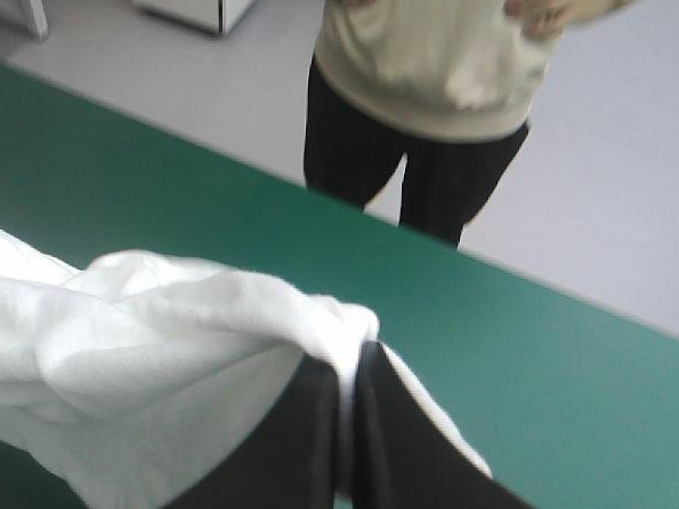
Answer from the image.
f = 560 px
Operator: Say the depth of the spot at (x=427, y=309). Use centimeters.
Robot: About 65.1 cm
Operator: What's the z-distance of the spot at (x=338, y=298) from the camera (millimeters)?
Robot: About 640 mm
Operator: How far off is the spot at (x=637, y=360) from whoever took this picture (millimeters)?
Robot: About 652 mm
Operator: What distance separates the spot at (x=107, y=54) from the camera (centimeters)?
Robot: About 211.5 cm
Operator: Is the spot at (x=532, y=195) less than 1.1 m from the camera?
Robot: Nope
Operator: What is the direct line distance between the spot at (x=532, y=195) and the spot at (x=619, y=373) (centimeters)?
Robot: About 138.7 cm
